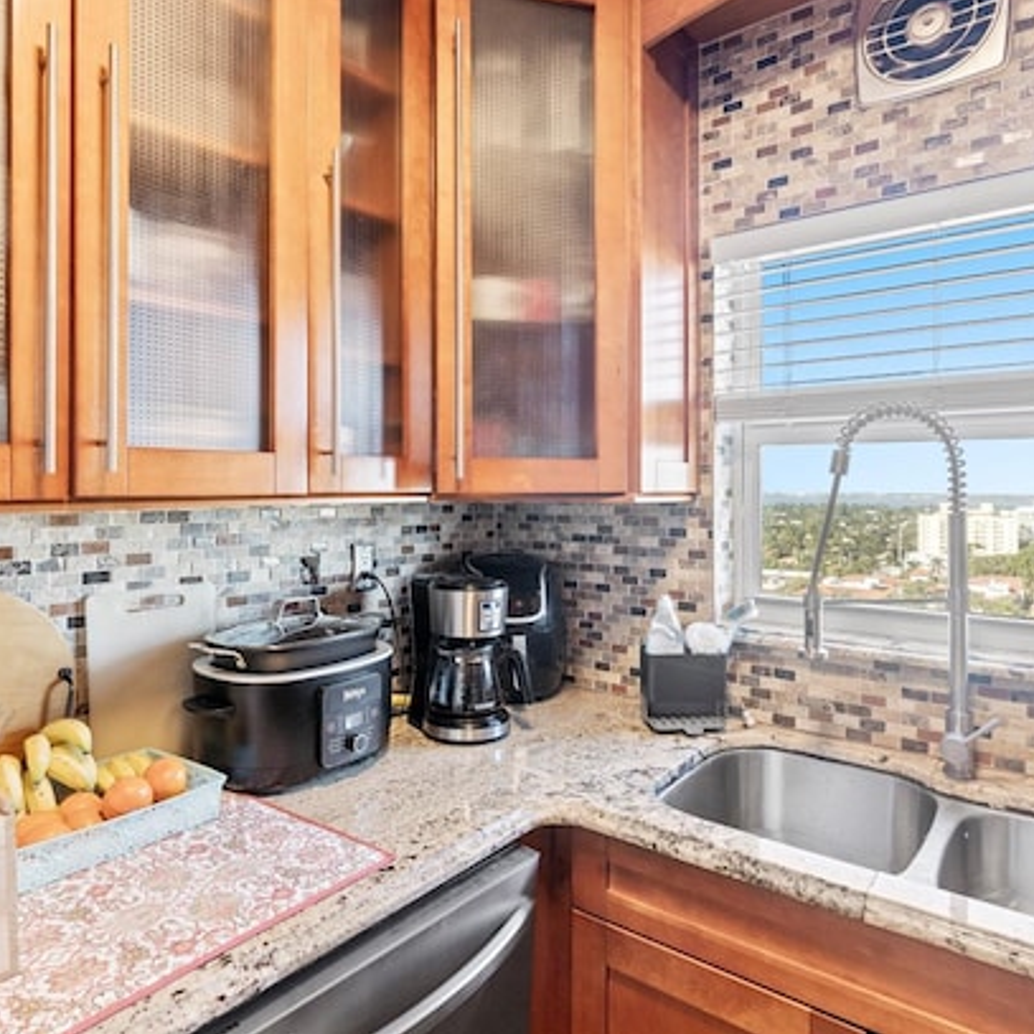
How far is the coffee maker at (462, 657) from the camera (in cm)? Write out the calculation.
Endpoints: (478, 572), (456, 745)
Real size ~ 34.6 cm
Size in the image = sqrt((478 - 456)**2 + (745 - 572)**2) = 174 px
Focal length ~ 760 px
Depth = focal length * real size / size in the image = 760 * 34.6 / 174 = 151.1 cm
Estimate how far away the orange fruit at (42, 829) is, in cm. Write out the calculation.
Endpoints: (16, 844), (69, 827)
Real size ~ 7.3 cm
Size in the image = sqrt((69 - 16)**2 + (844 - 827)**2) = 56 px
Depth = focal length * real size / size in the image = 760 * 7.3 / 56 = 99.1 cm
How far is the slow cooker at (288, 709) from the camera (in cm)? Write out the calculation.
Endpoints: (182, 727), (392, 711)
Real size ~ 34.3 cm
Size in the image = sqrt((392 - 182)**2 + (727 - 711)**2) = 211 px
Depth = focal length * real size / size in the image = 760 * 34.3 / 211 = 123.5 cm
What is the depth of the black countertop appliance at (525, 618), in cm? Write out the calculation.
Endpoints: (497, 551), (555, 695)
Real size ~ 35.9 cm
Size in the image = sqrt((555 - 497)**2 + (695 - 551)**2) = 155 px
Depth = focal length * real size / size in the image = 760 * 35.9 / 155 = 176.0 cm
